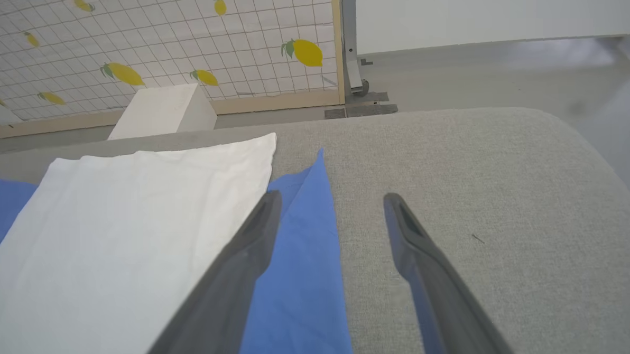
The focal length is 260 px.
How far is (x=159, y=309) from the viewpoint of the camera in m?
0.244

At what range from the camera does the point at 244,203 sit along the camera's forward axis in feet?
0.985

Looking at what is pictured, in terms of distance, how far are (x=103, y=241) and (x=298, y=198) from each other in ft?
0.746

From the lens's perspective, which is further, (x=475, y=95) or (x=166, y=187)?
(x=475, y=95)

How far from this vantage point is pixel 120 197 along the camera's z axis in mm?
332

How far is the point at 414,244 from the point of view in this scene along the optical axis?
0.080 meters

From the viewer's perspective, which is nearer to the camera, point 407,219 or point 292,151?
point 407,219

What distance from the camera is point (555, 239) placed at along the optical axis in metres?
0.239

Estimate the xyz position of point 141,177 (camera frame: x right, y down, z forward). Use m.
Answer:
(-0.228, 0.000, 0.349)

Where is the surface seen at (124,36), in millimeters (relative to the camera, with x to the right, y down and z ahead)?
(-544, -403, 742)

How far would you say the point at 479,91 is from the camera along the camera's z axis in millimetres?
889

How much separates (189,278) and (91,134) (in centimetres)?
111.9

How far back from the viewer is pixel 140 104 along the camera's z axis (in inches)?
33.62

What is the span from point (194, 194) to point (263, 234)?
264 mm

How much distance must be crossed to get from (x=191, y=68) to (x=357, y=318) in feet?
2.864

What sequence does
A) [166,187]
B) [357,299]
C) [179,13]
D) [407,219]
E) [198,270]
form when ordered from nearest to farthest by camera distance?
[407,219]
[357,299]
[198,270]
[166,187]
[179,13]

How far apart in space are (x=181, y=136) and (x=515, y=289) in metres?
0.462

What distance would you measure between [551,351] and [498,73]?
1.029 metres

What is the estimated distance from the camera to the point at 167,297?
250 mm

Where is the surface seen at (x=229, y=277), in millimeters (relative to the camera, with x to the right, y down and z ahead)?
(-23, 27, 70)

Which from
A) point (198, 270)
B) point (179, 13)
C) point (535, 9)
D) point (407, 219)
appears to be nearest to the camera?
point (407, 219)

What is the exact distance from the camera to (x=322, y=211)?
272mm

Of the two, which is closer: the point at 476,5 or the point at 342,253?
the point at 342,253
